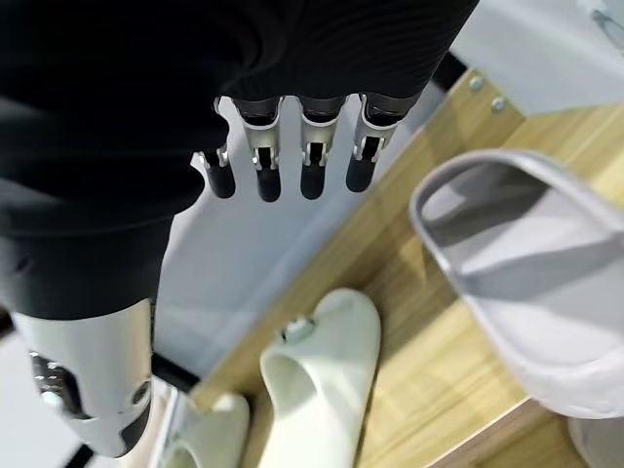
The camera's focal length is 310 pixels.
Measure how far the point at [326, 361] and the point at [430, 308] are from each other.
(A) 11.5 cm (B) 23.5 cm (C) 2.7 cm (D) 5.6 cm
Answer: (A) 11.5 cm
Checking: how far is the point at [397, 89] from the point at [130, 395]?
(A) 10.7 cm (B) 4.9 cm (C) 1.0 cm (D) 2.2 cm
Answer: (A) 10.7 cm
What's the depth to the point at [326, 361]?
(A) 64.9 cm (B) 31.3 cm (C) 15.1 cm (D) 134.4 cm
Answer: (B) 31.3 cm
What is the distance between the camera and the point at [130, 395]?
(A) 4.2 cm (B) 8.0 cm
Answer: (B) 8.0 cm
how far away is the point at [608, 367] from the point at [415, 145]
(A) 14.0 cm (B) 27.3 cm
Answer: (B) 27.3 cm
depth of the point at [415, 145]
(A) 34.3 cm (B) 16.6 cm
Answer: (A) 34.3 cm
